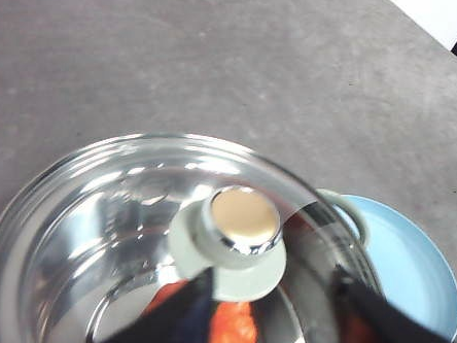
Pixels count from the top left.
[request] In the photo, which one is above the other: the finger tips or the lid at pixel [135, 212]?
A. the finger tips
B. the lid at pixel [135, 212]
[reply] B. the lid at pixel [135, 212]
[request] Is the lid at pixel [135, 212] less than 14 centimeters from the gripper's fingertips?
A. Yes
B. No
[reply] B. No
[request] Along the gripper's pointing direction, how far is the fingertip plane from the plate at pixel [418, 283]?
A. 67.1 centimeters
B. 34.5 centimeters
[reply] B. 34.5 centimeters
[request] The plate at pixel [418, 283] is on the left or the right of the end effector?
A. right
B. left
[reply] A. right
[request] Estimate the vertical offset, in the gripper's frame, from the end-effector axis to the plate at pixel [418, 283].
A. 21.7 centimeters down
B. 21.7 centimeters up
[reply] A. 21.7 centimeters down
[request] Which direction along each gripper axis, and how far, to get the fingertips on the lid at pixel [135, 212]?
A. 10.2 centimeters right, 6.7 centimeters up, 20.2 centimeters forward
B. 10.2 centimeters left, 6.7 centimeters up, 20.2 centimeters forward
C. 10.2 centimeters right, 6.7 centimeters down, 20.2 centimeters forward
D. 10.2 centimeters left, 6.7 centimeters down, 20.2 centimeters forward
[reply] D. 10.2 centimeters left, 6.7 centimeters down, 20.2 centimeters forward
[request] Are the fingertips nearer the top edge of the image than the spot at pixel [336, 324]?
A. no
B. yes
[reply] B. yes
